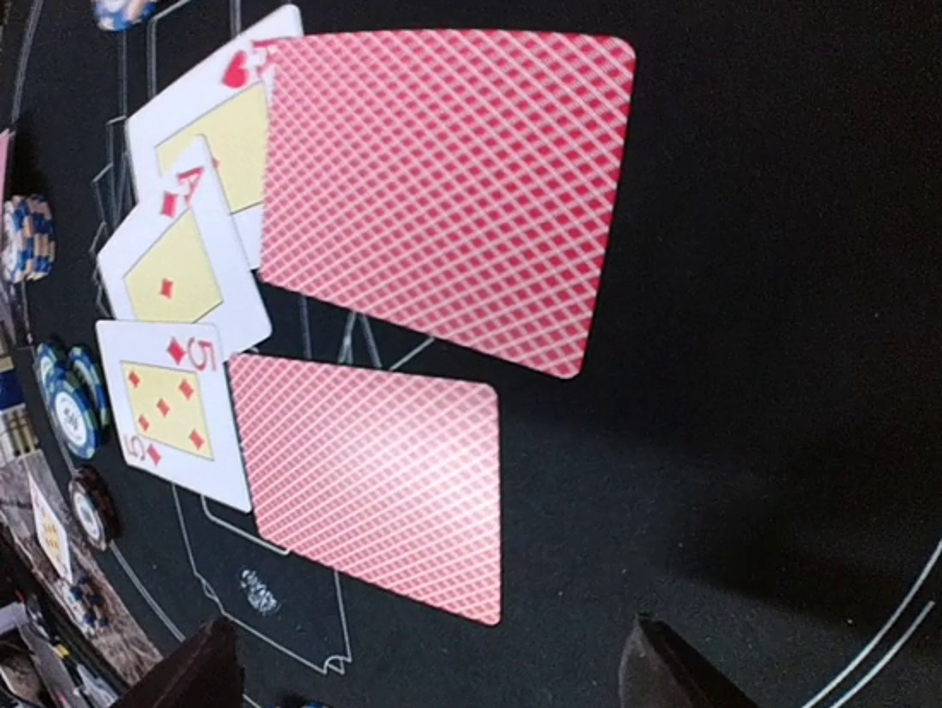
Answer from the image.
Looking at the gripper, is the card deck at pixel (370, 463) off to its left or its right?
Left!
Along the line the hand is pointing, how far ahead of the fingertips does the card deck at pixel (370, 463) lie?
Approx. 5.7 cm.
